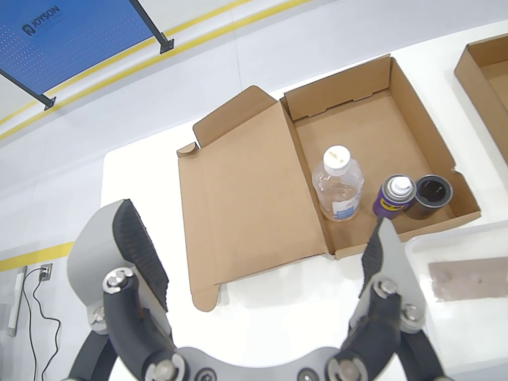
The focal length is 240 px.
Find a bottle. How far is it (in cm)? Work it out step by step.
Position in the image: (337, 180)
Opposite edges: (316, 190), (362, 176)
Span in pixels = √((362 − 316)² + (190 − 176)²) = 48 px
True span ≈ 6.2 cm
Distance from the camera = focal length × true span / span in pixels = 240 × 6.2 / 48 = 31.0 cm
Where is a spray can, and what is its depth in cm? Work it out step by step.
Position in the image: (397, 190)
Opposite edges: (379, 190), (409, 203)
Span in pixels = √((409 − 379)² + (203 − 190)²) = 33 px
True span ≈ 4.3 cm
Distance from the camera = focal length × true span / span in pixels = 240 × 4.3 / 33 = 31.3 cm
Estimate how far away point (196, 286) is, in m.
0.46
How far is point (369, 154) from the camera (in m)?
0.45
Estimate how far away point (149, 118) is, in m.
1.85
